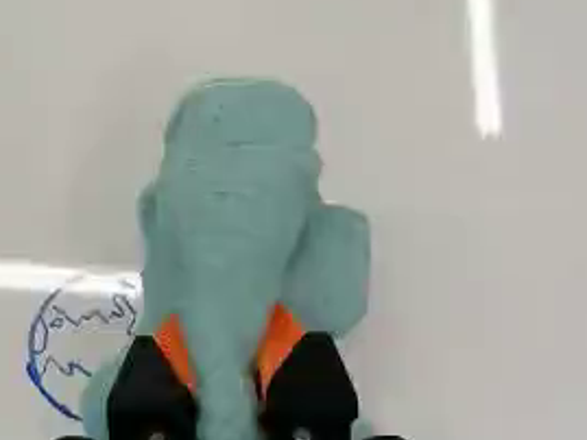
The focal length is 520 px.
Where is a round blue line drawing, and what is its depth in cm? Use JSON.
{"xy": [81, 327], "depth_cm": 30.1}
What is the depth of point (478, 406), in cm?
29.2
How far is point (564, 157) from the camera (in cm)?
33.9
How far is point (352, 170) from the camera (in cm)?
33.5
